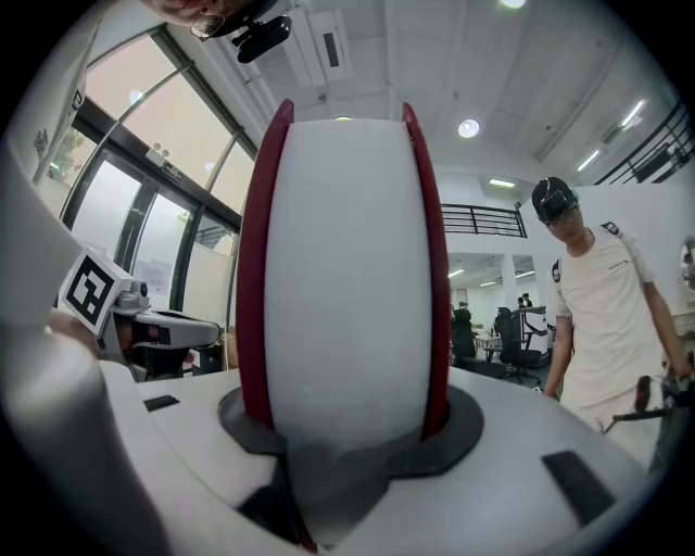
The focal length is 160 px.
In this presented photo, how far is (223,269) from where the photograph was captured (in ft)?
8.549

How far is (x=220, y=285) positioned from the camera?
2.556 m

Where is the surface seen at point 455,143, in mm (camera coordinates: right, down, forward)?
(3229, -4053, 3635)

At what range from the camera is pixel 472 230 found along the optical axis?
140.06 inches

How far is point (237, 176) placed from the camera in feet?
8.973

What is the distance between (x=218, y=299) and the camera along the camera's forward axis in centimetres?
249.8

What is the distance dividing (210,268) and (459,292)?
992.1 centimetres

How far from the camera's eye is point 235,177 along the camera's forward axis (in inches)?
105.42

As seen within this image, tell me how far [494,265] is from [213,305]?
24.392 ft

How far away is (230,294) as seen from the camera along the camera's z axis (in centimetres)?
267.9

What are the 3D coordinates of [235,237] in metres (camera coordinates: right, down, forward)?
(-2.298, -0.800, 2.862)

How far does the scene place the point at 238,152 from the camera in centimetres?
260.1

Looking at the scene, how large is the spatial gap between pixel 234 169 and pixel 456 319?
4728 millimetres

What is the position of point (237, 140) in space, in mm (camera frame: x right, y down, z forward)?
(-2328, -2837, 2409)

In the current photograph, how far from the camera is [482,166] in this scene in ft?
12.046
